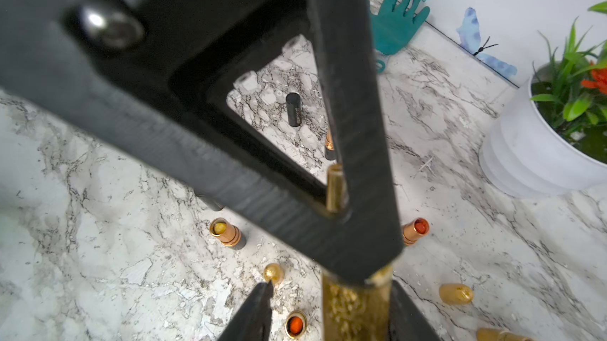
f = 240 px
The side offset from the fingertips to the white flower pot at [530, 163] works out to 9 inches to the right.
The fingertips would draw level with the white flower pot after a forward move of 6 inches.
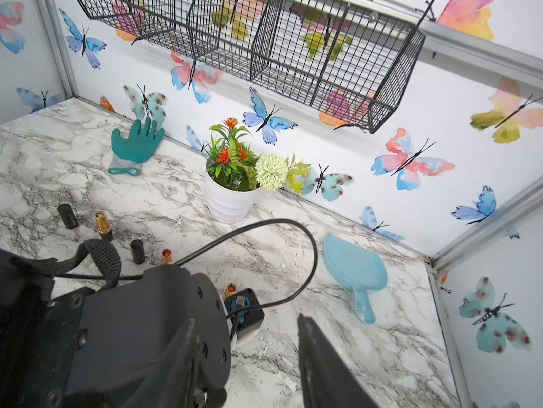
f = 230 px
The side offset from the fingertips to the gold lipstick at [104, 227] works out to 10 inches to the left.
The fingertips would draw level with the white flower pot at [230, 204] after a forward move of 13 inches.
